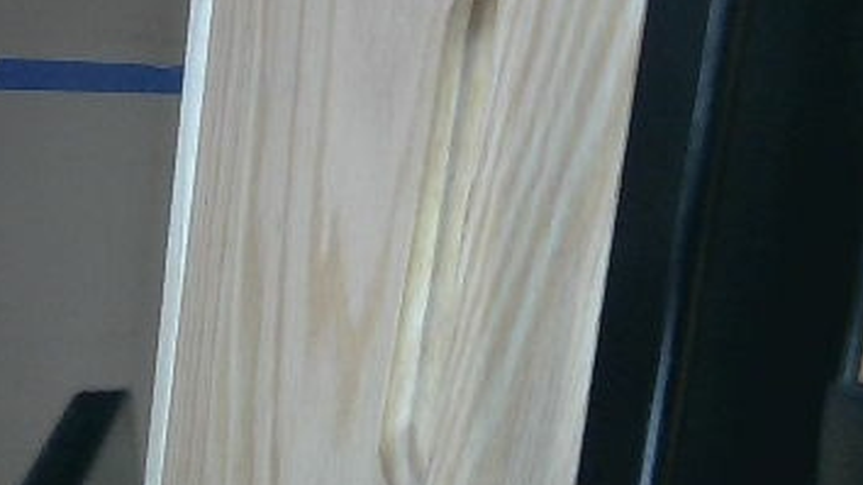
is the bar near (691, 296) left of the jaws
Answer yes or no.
No

